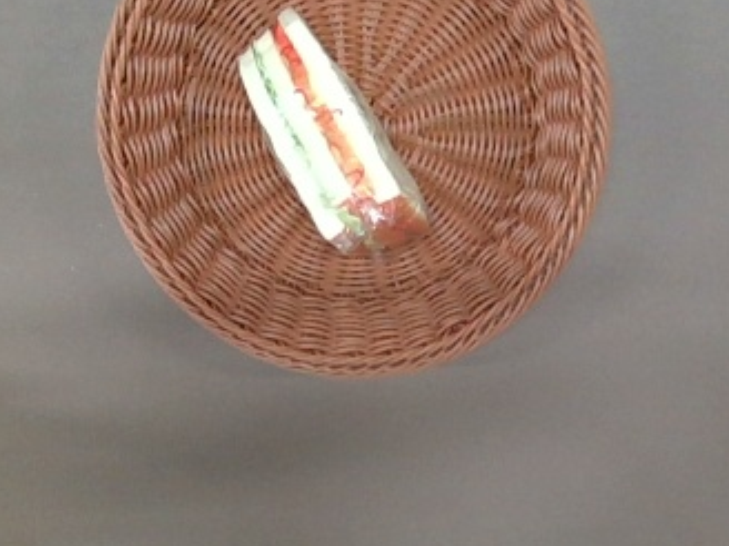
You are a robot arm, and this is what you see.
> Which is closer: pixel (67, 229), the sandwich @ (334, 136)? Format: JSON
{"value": "sandwich @ (334, 136)"}
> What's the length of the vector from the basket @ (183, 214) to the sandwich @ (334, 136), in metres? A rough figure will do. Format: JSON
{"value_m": 0.14}
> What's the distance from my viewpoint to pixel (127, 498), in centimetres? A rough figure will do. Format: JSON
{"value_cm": 62}
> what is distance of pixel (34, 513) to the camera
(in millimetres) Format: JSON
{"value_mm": 622}
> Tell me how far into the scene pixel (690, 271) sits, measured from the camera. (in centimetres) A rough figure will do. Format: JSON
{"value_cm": 57}
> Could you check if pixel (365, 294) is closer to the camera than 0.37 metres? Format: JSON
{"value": false}
